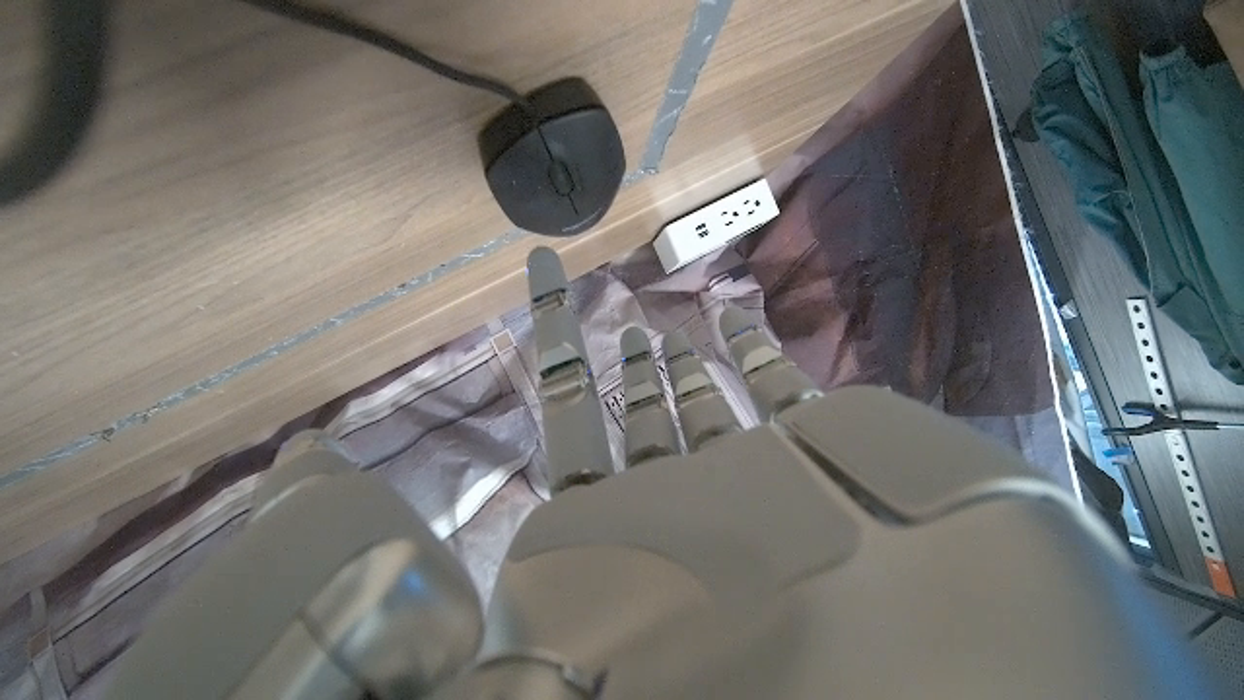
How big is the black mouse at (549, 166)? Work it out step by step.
True size ≈ 5.3 cm
Edge pixels: (498, 199), (615, 125)
Apparent size = √((615 - 498)² + (199 - 125)²) = 138 px
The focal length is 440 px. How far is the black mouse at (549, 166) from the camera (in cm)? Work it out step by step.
Depth = focal length × true size / apparent size = 440 × 5.3 / 138 = 16.9 cm
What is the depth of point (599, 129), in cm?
16.3
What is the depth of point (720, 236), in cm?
51.1
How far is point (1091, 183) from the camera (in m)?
1.080
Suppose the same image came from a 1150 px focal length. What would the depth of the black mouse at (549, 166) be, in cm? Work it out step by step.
Depth = focal length × true size / apparent size = 1150 × 5.3 / 138 = 44.2 cm
